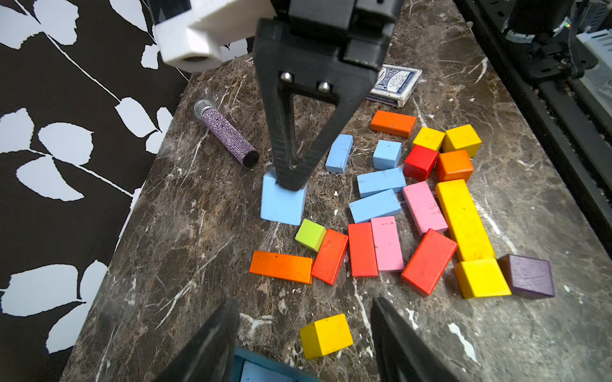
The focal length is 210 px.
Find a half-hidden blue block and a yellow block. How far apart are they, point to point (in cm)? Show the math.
Half-hidden blue block: pixel (343, 144), depth ~ 34.6 cm
Yellow block: pixel (326, 336), depth ~ 22.7 cm
Gap across the image ~ 21.6 cm
Depth gap = 34.6 - 22.7 = 11.9 cm
Distance = sqrt(gap across the image**2 + depth gap**2) = sqrt(21.6**2 + 11.9**2) = 24.7 cm
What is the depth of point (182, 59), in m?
0.14
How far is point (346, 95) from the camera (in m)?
0.11
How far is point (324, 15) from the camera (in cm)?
9.5
